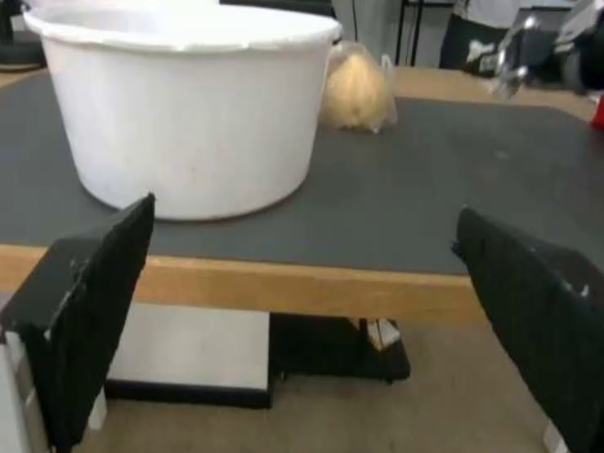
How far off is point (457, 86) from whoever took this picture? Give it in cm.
69.2 centimeters.
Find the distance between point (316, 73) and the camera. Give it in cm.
26.5 centimeters.
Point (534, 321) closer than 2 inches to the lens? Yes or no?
No.
